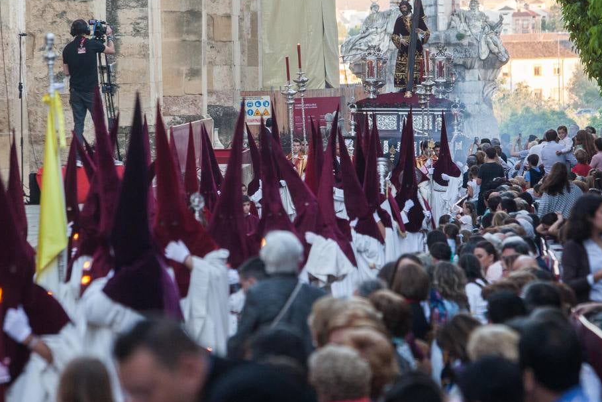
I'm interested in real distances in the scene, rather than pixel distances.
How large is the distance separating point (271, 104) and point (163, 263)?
13.6 meters

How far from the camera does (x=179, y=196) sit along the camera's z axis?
28.8 ft

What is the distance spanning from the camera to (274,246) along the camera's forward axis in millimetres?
7044

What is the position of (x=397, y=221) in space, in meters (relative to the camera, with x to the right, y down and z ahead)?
(0.88, 0.19, 14.16)

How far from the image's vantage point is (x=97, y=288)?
779cm

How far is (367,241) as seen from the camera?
1214 centimetres

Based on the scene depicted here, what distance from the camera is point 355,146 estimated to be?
1521cm

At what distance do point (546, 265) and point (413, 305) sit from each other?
10.7 ft

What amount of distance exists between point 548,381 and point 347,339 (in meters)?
0.92

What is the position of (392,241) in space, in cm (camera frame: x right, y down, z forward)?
(82, 36, 1385)

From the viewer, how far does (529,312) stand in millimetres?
6611

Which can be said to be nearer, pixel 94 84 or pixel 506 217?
pixel 506 217

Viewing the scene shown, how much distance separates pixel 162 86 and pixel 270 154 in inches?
509

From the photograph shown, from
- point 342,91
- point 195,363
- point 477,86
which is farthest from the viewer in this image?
point 477,86

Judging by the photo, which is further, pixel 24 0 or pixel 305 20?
pixel 305 20

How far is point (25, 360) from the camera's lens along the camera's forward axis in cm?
709

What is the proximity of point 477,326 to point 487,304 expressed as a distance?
92 cm

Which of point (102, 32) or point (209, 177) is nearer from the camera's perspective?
point (209, 177)

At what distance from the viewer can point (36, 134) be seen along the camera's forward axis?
678 inches

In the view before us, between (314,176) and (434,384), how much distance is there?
8200mm

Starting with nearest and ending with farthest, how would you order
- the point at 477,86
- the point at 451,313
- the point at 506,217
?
the point at 451,313 < the point at 506,217 < the point at 477,86

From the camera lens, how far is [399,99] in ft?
92.2

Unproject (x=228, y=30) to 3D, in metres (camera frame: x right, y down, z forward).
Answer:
(-1.37, -3.23, 29.30)
